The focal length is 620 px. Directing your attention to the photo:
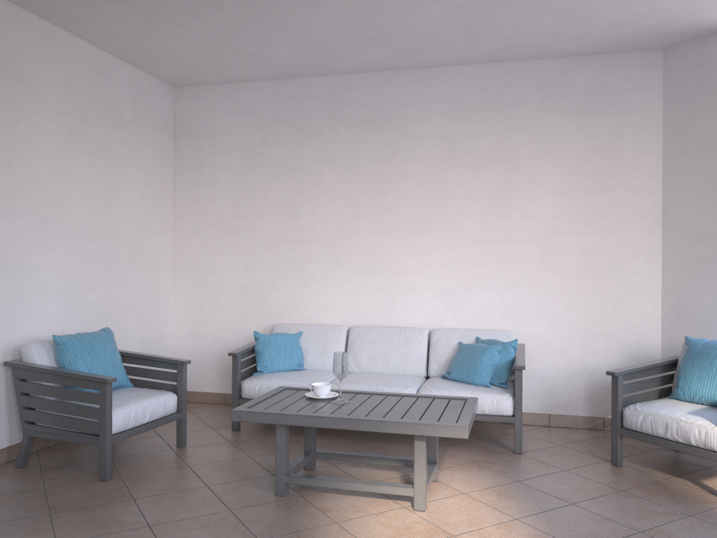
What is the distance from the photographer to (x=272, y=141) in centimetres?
549

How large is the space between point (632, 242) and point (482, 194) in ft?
3.93

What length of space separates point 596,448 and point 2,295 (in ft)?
13.2

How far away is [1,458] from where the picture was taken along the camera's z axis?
12.7 ft

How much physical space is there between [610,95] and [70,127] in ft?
13.2

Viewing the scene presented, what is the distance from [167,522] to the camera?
9.90 feet

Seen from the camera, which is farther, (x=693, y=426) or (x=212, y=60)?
(x=212, y=60)

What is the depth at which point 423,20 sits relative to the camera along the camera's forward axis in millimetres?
4162

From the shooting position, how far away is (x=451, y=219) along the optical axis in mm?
5088

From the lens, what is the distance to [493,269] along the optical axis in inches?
197

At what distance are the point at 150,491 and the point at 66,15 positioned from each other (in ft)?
10.1

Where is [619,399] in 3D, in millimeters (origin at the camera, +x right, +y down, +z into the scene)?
(1641, 822, 3906)

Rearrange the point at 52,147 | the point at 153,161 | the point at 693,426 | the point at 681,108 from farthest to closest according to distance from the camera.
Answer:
the point at 153,161
the point at 681,108
the point at 52,147
the point at 693,426

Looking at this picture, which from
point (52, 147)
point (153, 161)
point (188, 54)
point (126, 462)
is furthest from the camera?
point (153, 161)

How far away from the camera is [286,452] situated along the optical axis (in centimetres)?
337

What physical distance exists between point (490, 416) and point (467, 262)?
135cm

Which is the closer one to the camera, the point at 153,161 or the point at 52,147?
the point at 52,147

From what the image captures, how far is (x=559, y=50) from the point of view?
15.4 feet

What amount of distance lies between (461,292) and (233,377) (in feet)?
6.32

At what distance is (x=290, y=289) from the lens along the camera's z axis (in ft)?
17.9

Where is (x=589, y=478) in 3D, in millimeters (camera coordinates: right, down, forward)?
(1376, 1243, 3693)

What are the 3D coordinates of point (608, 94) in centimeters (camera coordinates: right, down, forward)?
(192, -134, 478)

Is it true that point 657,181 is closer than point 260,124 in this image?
Yes
